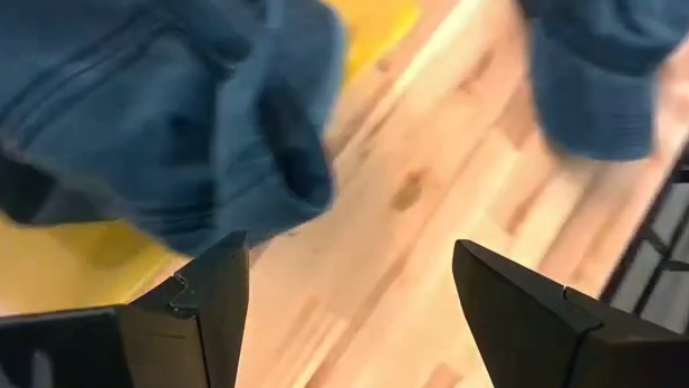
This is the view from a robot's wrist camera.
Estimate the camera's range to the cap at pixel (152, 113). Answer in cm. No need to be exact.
14
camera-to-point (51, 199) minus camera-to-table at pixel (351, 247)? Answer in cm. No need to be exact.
-9
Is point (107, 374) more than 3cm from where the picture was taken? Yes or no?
yes
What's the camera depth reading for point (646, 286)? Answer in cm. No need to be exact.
41
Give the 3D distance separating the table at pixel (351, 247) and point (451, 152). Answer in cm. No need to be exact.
12
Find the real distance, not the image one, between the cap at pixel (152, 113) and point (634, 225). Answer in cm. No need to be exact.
48
